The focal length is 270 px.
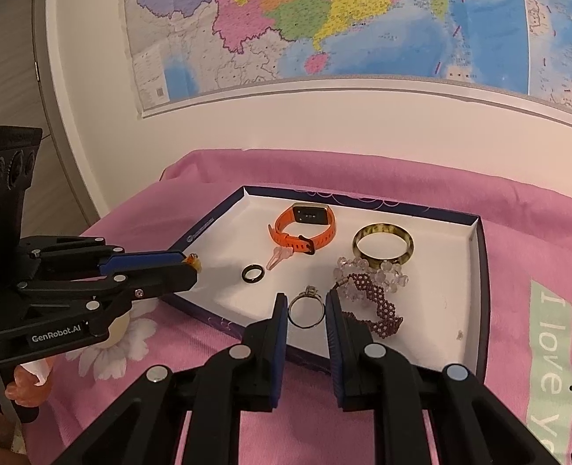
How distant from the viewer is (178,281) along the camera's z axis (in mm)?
155

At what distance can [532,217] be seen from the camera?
0.766ft

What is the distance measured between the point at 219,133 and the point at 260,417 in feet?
1.56

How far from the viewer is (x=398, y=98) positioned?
0.29 meters

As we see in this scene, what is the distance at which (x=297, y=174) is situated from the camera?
0.41 m

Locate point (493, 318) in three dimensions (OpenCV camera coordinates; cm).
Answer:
(17.0, 7.2, 16.6)

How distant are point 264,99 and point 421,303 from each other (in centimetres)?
36.6

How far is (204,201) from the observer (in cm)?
42.3

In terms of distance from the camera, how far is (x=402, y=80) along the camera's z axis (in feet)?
0.89

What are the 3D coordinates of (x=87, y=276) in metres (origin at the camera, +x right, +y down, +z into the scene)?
(-0.138, 0.029, 0.149)

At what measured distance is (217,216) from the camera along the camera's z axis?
333mm

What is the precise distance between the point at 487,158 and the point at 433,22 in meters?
0.18

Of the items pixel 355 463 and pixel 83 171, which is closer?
pixel 355 463

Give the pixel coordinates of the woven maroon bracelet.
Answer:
(376, 298)

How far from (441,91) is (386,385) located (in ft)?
1.07

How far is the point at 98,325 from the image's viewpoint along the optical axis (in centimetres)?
9.8

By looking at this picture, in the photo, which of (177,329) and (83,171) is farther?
(83,171)

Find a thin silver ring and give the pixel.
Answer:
(305,311)

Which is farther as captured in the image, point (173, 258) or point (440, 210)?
point (440, 210)
